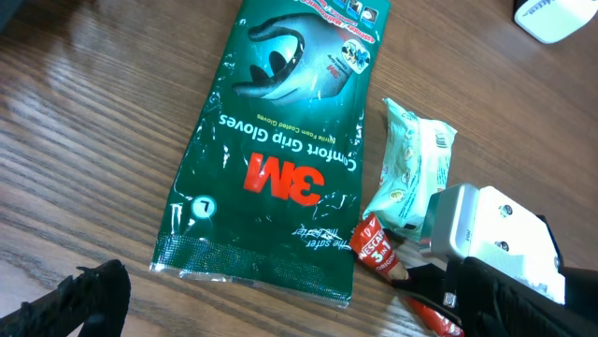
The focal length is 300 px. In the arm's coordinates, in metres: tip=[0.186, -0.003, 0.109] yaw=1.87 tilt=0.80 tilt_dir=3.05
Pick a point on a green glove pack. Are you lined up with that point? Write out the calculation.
Green glove pack: pixel (260, 219)
Spot straight below the gripper: (231, 262)
Gap right in the picture ≈ 0.017 m
Gap up in the picture ≈ 0.028 m
Picture right, in the arm's axes = (cos(yaw), sin(yaw)) = (cos(1.87), sin(1.87)) = (-0.295, 0.956)
Picture up, in the arm's axes = (-sin(yaw), cos(yaw)) = (-0.956, -0.295)
Move = gap right × picture right + gap up × picture up = 0.017 × (-0.295, 0.956) + 0.028 × (-0.956, -0.295) = (-0.032, 0.008) m
Goal = tip + move = (0.186, -0.003) + (-0.032, 0.008) = (0.154, 0.005) m
Length of the move = √((-0.032)² + 0.008²) = 0.033 m
Lined up (within 0.02 m)? 0.033 ≥ 0.02, so no
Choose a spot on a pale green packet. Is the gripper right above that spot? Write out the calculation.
Pale green packet: pixel (416, 165)
Spot straight below the gripper: (231, 262)
Gap right in the picture ≈ 0.140 m
Gap up in the picture ≈ 0.076 m
Picture right, in the arm's axes = (cos(yaw), sin(yaw)) = (cos(1.87), sin(1.87)) = (-0.295, 0.956)
Picture up, in the arm's axes = (-sin(yaw), cos(yaw)) = (-0.956, -0.295)
Move = gap right × picture right + gap up × picture up = 0.140 × (-0.295, 0.956) + 0.076 × (-0.956, -0.295) = (-0.114, 0.111) m
Goal = tip + move = (0.186, -0.003) + (-0.114, 0.111) = (0.072, 0.108) m
Length of the move = √((-0.114)² + 0.111²) = 0.159 m
Lined up (within 0.02 m)? 0.159 ≥ 0.02, so no
